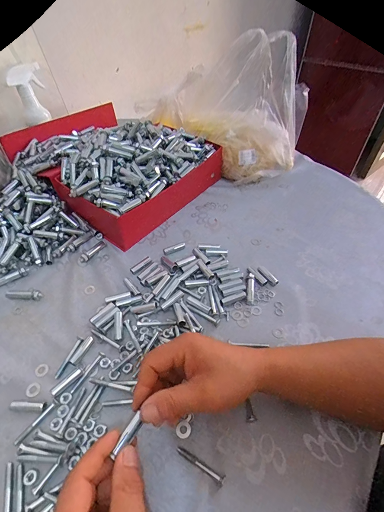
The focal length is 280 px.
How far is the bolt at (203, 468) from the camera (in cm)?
29.5
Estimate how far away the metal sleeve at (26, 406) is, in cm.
32.8
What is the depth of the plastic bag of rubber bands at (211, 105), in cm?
62.5
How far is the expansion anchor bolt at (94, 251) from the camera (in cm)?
49.1
